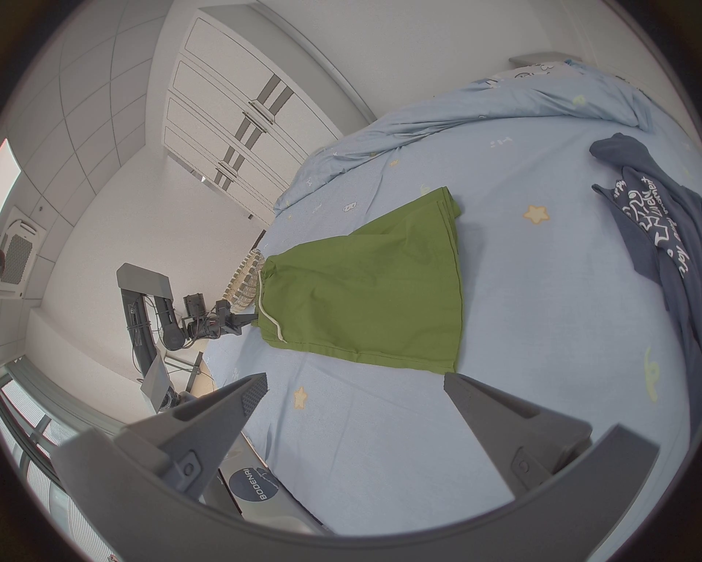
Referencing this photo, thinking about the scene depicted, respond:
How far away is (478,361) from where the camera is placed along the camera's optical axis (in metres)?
0.158

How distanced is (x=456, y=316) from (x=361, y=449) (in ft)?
0.620

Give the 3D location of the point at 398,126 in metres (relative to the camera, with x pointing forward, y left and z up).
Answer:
(0.502, -0.159, 0.509)

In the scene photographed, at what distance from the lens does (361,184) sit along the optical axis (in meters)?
0.558

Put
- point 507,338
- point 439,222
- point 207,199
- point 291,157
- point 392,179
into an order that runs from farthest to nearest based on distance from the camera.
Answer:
point 207,199 > point 291,157 > point 392,179 > point 439,222 > point 507,338

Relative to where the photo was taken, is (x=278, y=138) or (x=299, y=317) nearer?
(x=299, y=317)

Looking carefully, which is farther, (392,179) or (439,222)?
(392,179)

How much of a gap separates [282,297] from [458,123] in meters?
0.667

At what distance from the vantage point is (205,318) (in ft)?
1.362

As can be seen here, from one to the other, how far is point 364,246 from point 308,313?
6.37 inches

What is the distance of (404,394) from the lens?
0.188 m

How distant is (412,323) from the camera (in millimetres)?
224

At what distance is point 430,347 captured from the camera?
0.192 m

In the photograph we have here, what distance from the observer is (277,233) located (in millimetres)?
898

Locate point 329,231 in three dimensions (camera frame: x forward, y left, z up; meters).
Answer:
(0.512, 0.057, 0.138)

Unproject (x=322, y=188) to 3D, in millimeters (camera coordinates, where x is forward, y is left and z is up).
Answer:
(828, 128, 437)

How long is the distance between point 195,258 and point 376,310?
11.596ft

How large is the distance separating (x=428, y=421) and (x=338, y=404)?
12.2 cm

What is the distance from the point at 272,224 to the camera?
3.689 ft

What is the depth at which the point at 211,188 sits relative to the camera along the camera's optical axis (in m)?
2.723

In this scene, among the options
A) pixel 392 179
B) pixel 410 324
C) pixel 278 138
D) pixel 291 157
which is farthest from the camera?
pixel 291 157

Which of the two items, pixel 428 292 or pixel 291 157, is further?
pixel 291 157

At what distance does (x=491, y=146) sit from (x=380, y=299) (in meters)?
0.391
